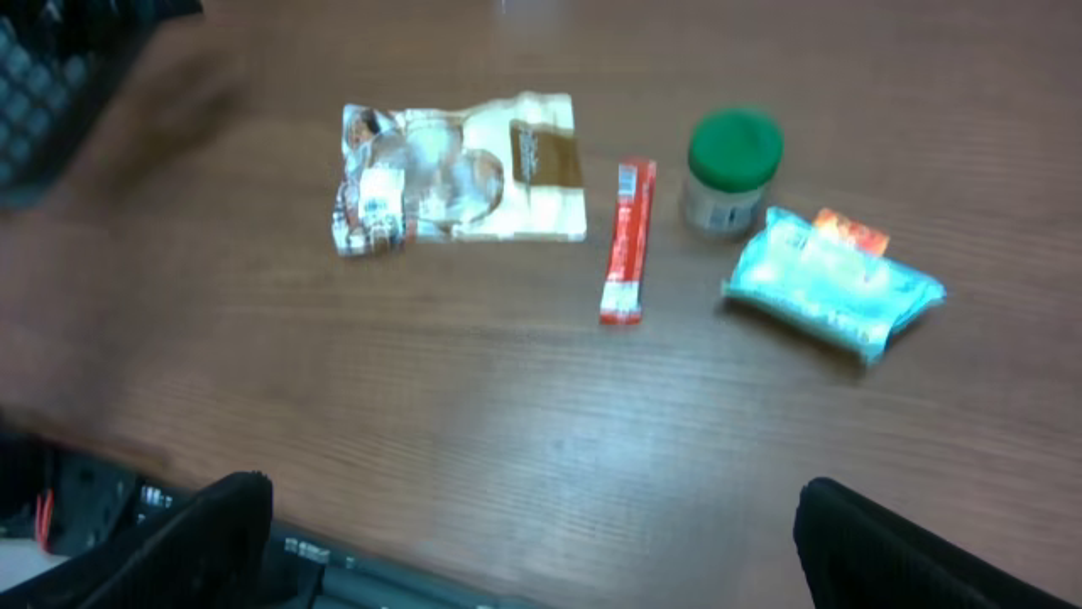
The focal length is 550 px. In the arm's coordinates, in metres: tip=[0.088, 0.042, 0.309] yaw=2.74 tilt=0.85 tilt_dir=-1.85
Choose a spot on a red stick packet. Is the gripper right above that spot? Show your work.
Red stick packet: pixel (621, 310)
Where the gripper would land: (596, 534)
Gap right in the image ≈ 0.025 m
Gap up in the image ≈ 0.166 m
Image right, in the arm's axes = (cos(yaw), sin(yaw)) = (cos(2.74), sin(2.74)) = (-0.920, 0.391)
Image up, in the arm's axes = (-sin(yaw), cos(yaw)) = (-0.391, -0.920)
Move = gap right × image right + gap up × image up = 0.025 × (-0.920, 0.391) + 0.166 × (-0.391, -0.920) = (-0.088, -0.143) m
Target = tip + move = (0.088, 0.042) + (-0.088, -0.143) = (0.000, -0.101) m
Length of the move = √((-0.088)² + (-0.143)²) = 0.168 m
Lined up (within 0.02 m)? 0.168 ≥ 0.02, so no
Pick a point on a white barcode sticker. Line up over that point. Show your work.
White barcode sticker: pixel (629, 175)
Where the gripper would land: (596, 534)
Gap right in the image ≈ 0.040 m
Gap up in the image ≈ 0.297 m
Image right, in the arm's axes = (cos(yaw), sin(yaw)) = (cos(2.74), sin(2.74)) = (-0.920, 0.391)
Image up, in the arm's axes = (-sin(yaw), cos(yaw)) = (-0.391, -0.920)
Move = gap right × image right + gap up × image up = 0.040 × (-0.920, 0.391) + 0.297 × (-0.391, -0.920) = (-0.153, -0.258) m
Target = tip + move = (0.088, 0.042) + (-0.153, -0.258) = (-0.065, -0.216) m
Length of the move = √((-0.153)² + (-0.258)²) = 0.300 m
Lined up before the move (within 0.02 m)? 0.300 ≥ 0.02, so no
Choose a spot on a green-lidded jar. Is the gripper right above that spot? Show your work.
Green-lidded jar: pixel (737, 142)
Where the gripper would land: (596, 534)
Gap right in the image ≈ 0.114 m
Gap up in the image ≈ 0.261 m
Image right, in the arm's axes = (cos(yaw), sin(yaw)) = (cos(2.74), sin(2.74)) = (-0.920, 0.391)
Image up, in the arm's axes = (-sin(yaw), cos(yaw)) = (-0.391, -0.920)
Move = gap right × image right + gap up × image up = 0.114 × (-0.920, 0.391) + 0.261 × (-0.391, -0.920) = (-0.207, -0.196) m
Target = tip + move = (0.088, 0.042) + (-0.207, -0.196) = (-0.119, -0.154) m
Length of the move = √((-0.207)² + (-0.196)²) = 0.285 m
Lined up (within 0.02 m)? 0.285 ≥ 0.02, so no
